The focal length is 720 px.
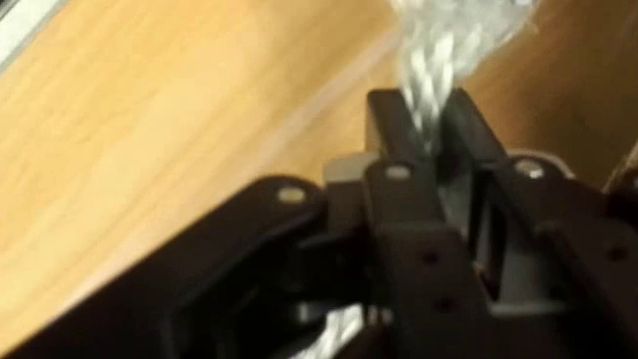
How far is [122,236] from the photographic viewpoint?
0.659 ft

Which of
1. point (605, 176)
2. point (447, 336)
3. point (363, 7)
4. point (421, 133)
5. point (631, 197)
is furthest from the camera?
point (605, 176)

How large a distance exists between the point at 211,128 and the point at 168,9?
0.034 meters

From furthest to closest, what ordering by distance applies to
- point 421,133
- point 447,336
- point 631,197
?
point 421,133 > point 631,197 > point 447,336

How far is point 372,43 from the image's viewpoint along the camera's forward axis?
0.192 metres

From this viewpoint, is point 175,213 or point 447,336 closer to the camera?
point 447,336

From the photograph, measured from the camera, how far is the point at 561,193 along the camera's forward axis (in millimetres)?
125

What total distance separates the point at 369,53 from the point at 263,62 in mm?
29

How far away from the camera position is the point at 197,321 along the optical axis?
102 mm

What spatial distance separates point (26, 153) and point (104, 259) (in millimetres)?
36

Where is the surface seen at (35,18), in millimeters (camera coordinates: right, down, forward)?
(-72, -41, 180)

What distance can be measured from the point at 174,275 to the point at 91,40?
98 millimetres

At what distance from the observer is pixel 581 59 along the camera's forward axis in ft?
0.667

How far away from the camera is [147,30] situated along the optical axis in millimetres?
181

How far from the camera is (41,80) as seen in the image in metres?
0.183

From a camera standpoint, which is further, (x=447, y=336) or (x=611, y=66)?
(x=611, y=66)

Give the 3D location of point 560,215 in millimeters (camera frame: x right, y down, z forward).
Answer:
(39, 6, 118)

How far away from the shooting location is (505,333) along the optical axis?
96 millimetres

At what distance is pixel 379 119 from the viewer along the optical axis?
16.0 cm

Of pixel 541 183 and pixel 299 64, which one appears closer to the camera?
pixel 541 183

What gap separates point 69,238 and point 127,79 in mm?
48

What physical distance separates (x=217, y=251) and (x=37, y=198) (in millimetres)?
103

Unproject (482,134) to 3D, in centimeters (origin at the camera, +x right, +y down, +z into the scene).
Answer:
(3.4, -0.9, 14.8)
